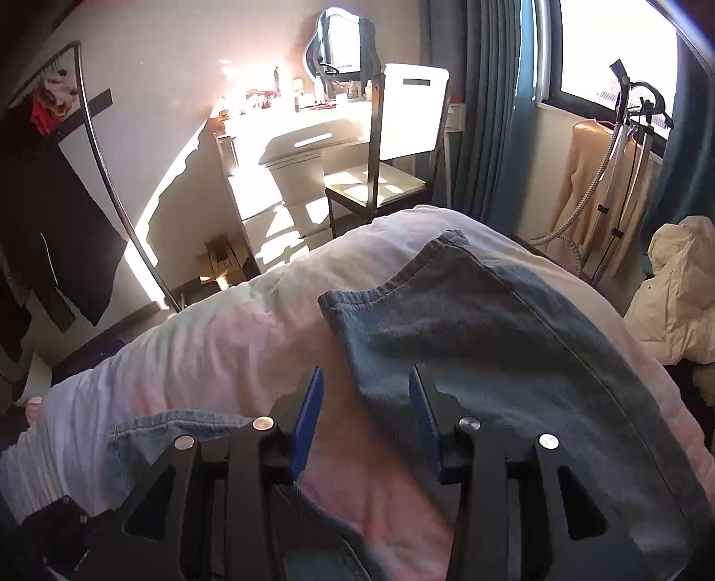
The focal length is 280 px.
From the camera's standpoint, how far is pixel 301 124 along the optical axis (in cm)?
78.5

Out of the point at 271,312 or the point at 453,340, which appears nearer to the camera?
the point at 453,340

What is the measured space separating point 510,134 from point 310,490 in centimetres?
143.4

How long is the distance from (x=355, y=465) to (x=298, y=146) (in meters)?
0.937

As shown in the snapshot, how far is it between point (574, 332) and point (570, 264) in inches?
48.16

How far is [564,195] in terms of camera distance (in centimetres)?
90.0

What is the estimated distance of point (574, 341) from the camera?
0.652 feet

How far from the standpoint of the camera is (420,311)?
0.251 metres

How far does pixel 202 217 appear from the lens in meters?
1.099

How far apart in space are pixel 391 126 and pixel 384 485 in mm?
899

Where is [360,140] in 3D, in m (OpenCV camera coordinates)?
(-0.011, -0.615, 0.926)

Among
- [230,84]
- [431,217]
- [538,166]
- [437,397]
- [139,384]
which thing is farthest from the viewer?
[538,166]

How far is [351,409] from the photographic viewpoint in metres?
0.215

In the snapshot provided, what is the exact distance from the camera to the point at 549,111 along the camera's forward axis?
0.806 meters

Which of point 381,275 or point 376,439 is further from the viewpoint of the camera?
point 381,275

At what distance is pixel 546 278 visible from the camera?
27.2 centimetres

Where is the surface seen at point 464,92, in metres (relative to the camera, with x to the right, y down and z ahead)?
(0.528, -1.091, 1.057)

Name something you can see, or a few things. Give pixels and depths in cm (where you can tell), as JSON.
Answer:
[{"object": "cream coat", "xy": [675, 291]}, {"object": "rail", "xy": [105, 178]}, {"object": "white-backed chair", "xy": [402, 134], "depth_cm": 79.8}, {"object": "garment steamer", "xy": [626, 134]}, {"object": "hem", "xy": [380, 291], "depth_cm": 28.2}, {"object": "white dressing table", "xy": [304, 139], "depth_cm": 81.2}]
